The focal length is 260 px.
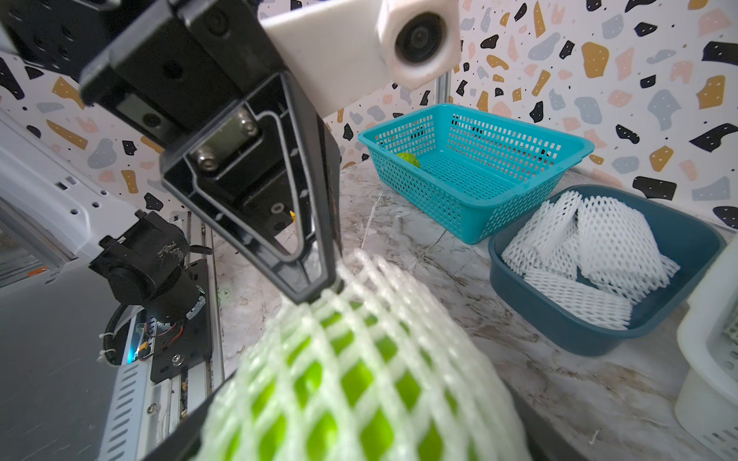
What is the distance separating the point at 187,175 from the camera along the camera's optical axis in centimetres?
11.1

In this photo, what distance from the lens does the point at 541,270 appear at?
0.338 m

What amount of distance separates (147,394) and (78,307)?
26.4 centimetres

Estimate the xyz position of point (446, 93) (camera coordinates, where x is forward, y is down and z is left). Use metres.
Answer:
(0.791, -0.386, -0.254)

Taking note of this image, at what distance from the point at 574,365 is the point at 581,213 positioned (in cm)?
18.1

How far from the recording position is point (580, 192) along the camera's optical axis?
0.381 metres

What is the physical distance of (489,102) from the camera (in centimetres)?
68.6

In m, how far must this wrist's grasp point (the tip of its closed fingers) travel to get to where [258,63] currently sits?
0.118

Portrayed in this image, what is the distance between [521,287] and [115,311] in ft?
1.905

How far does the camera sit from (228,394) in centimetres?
6.5

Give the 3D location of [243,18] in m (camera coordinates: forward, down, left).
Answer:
(0.090, -0.068, 0.042)

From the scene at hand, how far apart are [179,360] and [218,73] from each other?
360 millimetres

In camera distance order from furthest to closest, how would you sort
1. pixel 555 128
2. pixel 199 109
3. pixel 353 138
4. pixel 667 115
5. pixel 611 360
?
pixel 353 138
pixel 555 128
pixel 667 115
pixel 611 360
pixel 199 109

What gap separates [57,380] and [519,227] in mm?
657

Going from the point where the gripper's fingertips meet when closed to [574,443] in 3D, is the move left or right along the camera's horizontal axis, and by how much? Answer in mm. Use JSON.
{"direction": "right", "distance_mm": 189}

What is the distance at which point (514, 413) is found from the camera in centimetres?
6.5

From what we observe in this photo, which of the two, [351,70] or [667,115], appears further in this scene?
[667,115]

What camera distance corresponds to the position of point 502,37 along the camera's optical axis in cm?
59.7

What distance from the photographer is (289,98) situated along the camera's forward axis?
103 mm

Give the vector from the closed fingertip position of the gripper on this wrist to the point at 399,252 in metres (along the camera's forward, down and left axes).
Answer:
(0.341, -0.014, -0.060)

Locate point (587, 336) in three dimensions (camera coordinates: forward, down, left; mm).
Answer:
(250, 98, -217)

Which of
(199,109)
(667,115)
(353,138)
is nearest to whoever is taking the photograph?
(199,109)

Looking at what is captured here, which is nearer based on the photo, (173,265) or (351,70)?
(351,70)

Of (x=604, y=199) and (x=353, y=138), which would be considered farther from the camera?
(x=353, y=138)

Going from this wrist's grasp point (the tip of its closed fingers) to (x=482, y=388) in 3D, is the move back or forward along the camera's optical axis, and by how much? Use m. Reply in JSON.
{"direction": "back", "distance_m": 0.042}

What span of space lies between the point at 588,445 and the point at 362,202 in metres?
0.451

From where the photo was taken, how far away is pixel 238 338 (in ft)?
1.172
